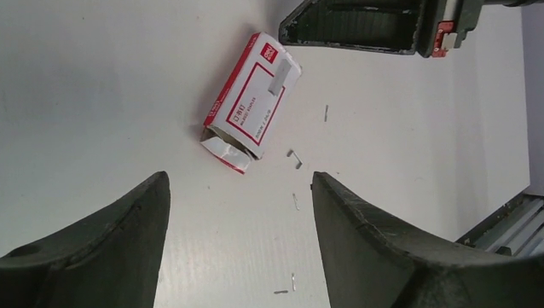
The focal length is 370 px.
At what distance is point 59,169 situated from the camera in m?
0.154

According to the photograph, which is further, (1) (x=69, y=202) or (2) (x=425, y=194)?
(2) (x=425, y=194)

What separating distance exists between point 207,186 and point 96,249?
13.2 centimetres

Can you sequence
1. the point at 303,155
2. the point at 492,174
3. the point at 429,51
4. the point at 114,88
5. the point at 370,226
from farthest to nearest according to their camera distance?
the point at 492,174
the point at 303,155
the point at 429,51
the point at 114,88
the point at 370,226

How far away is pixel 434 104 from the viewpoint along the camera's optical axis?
397 mm

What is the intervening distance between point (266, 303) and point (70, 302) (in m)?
0.192

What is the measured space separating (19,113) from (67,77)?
0.99 inches

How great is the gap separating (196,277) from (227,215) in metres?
0.038

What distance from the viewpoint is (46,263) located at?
0.059 metres

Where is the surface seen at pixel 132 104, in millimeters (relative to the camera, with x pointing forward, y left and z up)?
(176, 69, 24)

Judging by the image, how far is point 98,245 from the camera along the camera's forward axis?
7.7cm

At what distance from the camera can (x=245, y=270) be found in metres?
0.227

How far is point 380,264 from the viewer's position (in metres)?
0.080

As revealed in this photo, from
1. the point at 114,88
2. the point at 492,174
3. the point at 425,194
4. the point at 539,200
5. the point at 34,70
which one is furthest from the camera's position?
the point at 539,200

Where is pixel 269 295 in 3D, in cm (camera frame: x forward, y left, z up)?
(24.1, 0.2, -9.1)

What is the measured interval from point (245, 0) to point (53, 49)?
4.62 inches

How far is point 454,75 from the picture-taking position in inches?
17.01

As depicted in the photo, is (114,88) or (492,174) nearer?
(114,88)

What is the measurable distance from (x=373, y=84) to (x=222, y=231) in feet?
0.610

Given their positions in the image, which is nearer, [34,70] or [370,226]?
[370,226]

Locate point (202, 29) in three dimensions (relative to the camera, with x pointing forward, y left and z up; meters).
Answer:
(0.202, 0.039, 0.070)

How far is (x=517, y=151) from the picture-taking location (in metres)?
0.589

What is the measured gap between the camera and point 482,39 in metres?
0.487
